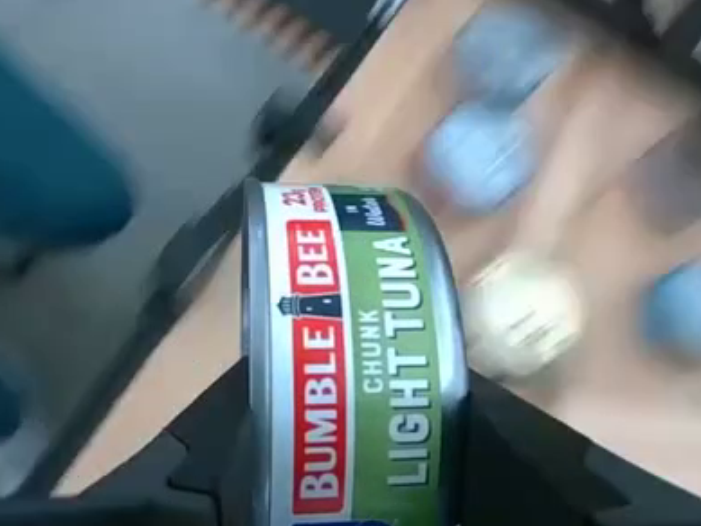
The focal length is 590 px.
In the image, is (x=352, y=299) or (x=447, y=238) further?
(x=447, y=238)

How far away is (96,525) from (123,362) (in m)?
0.357

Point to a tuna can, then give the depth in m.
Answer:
(352, 380), 0.087 m

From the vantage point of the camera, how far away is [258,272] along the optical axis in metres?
0.093

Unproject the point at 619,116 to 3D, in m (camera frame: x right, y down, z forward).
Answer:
(0.247, -0.135, 0.558)

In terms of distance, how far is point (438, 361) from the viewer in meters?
0.090

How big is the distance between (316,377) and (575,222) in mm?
462

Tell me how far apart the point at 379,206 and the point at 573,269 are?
0.415 metres

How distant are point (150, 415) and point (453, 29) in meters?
0.417

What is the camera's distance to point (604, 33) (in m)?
0.587

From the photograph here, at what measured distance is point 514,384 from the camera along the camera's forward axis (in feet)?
1.417

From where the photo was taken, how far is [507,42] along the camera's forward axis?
1.653 feet

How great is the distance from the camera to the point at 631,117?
562 mm

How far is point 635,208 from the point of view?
1.725ft

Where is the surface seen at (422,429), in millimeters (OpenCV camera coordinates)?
(11, 25, 87)

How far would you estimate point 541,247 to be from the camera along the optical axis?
483 millimetres

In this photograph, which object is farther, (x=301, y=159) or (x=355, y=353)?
(x=301, y=159)

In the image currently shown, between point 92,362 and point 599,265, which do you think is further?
point 599,265
